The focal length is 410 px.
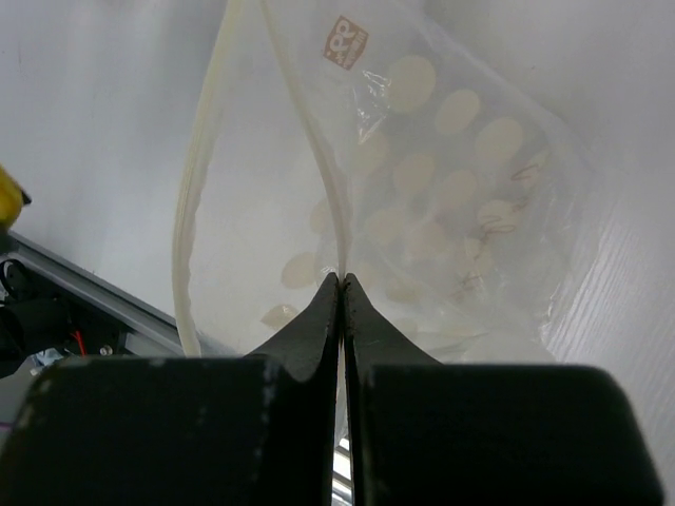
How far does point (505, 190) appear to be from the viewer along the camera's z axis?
27.9 cm

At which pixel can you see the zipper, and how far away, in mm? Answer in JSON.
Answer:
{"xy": [190, 211], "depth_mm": 385}

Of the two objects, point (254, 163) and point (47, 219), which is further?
point (47, 219)

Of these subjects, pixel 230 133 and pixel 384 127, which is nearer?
pixel 384 127

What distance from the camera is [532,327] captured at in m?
0.288

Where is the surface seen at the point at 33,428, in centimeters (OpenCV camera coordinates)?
(-2.2, 1.5, 3.1)

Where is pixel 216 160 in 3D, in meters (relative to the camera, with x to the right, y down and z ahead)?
(-0.098, -0.072, 0.371)

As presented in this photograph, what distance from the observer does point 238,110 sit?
358mm

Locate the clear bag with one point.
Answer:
(454, 190)

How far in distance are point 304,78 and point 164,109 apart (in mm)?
146

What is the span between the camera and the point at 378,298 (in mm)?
309

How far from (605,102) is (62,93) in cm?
49.2

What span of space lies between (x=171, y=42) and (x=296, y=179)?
0.174 meters

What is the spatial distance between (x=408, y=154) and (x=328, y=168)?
2.46 inches

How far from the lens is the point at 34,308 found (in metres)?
0.453

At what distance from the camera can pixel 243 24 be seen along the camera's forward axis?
0.347m

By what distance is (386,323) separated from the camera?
0.349 feet

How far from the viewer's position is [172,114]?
38.2cm

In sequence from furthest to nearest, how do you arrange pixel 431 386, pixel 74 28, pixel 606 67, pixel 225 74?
pixel 74 28
pixel 225 74
pixel 606 67
pixel 431 386
